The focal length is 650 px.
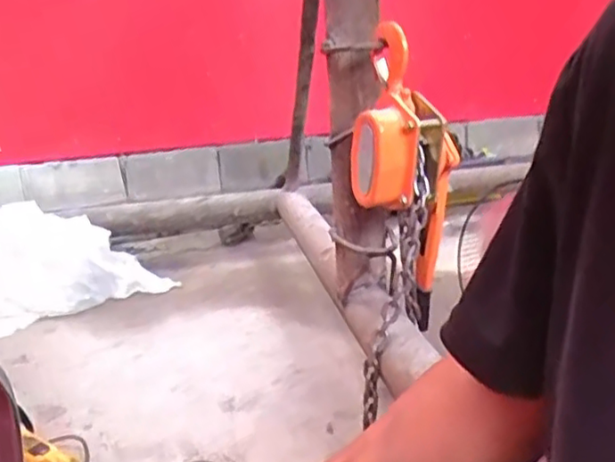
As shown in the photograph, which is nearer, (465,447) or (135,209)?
(465,447)

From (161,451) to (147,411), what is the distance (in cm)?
16.7

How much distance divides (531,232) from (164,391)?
1.358 metres

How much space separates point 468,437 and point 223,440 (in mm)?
980

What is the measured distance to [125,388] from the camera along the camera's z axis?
1565 mm

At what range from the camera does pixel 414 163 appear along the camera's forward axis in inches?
46.87

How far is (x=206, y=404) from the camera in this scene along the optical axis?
148.6 centimetres

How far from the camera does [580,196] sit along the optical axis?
0.308m

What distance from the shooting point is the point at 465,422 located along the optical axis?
450 mm

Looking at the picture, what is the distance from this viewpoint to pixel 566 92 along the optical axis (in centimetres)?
32.6

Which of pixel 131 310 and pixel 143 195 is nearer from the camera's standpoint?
pixel 131 310

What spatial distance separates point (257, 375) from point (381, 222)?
1.693 feet

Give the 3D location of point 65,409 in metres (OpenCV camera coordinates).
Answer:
(-0.558, 0.412, 1.492)

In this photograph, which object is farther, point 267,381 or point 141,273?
point 141,273

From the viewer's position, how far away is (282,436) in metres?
1.364

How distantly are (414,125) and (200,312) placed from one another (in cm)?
110.1

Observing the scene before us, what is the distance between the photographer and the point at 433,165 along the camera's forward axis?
120.1 centimetres

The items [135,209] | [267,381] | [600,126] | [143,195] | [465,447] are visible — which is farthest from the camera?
[143,195]

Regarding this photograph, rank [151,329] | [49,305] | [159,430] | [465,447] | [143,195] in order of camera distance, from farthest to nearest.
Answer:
[143,195] > [49,305] > [151,329] > [159,430] > [465,447]

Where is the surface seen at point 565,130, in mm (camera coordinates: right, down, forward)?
(128, -50, 322)

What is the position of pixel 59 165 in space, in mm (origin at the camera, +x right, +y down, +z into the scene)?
(-1008, -266, 2628)

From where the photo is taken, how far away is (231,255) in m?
2.599

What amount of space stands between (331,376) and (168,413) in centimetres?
39.8
